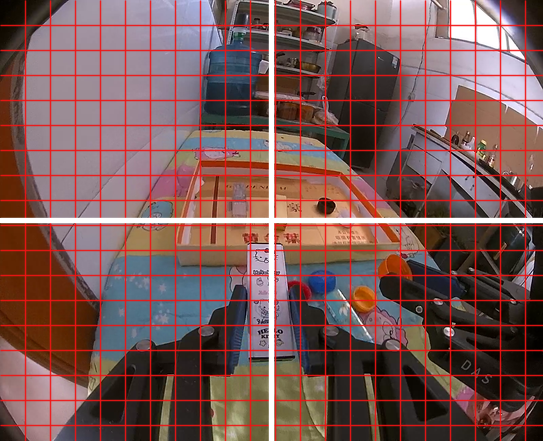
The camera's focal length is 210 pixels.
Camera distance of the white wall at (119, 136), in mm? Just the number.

195

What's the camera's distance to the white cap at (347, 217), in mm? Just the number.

321

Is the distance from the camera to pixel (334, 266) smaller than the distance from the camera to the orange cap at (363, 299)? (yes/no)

no

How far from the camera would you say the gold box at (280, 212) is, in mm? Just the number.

287

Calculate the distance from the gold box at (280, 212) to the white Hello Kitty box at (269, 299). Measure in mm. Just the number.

182

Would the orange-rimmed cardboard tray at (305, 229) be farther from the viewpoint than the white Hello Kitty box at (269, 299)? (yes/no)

yes

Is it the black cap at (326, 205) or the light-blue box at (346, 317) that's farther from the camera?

black cap

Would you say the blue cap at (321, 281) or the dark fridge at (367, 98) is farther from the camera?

dark fridge

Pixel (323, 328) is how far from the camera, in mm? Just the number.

79

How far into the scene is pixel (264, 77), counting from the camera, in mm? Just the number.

884

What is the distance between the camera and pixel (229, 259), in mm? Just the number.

220

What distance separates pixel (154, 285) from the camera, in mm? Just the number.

192

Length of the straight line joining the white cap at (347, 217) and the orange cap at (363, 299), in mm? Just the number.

149

